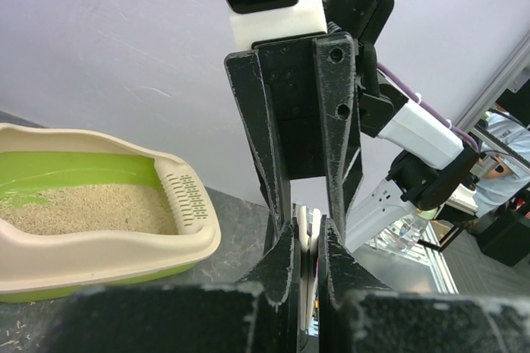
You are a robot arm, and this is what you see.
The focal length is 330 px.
Input: how far in front of the tool tip is the litter box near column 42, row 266, along the approach
A: 70 mm
B: 103 mm
Output: B: 103 mm
Input: For alignment with the litter box, what lateral step should the arm take?
A: 345 mm left
B: 345 mm right
Output: A: 345 mm left
